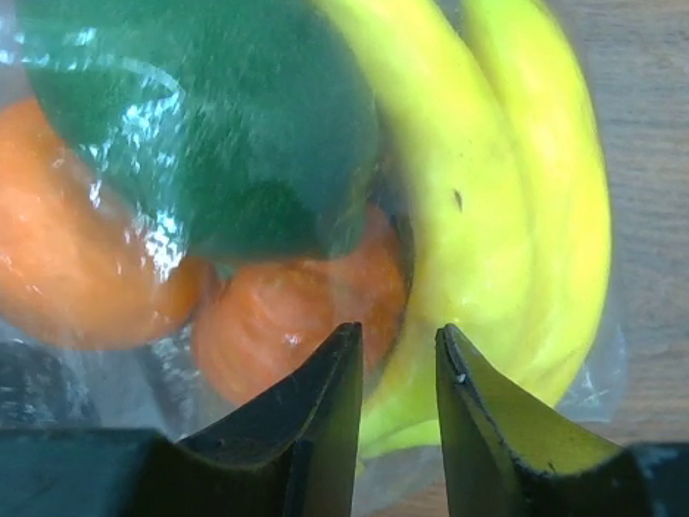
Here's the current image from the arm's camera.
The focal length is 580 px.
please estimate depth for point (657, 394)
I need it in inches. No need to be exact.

9 inches.

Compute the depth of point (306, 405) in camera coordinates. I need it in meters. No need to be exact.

0.09 meters.

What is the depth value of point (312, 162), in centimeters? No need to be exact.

14 centimeters.

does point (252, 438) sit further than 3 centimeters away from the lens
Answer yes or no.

Yes.

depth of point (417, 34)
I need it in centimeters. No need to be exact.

16 centimeters.

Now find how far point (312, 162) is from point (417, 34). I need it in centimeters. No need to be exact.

5 centimeters.

